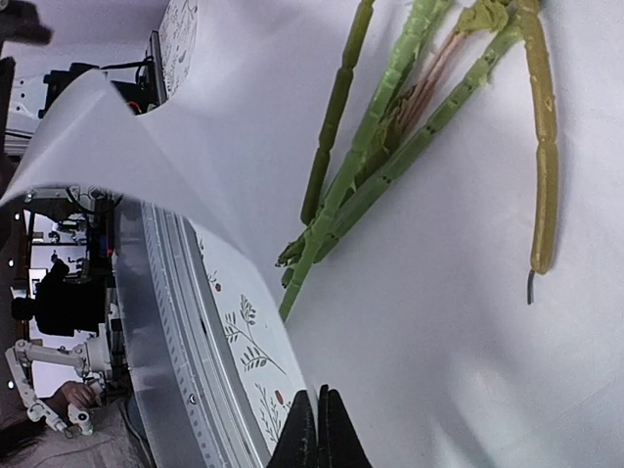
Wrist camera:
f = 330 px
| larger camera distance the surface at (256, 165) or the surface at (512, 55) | The surface at (256, 165) |
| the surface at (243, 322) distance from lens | 0.19 meters |
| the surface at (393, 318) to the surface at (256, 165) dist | 0.11 meters |
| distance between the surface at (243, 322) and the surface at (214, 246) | 0.06 meters |
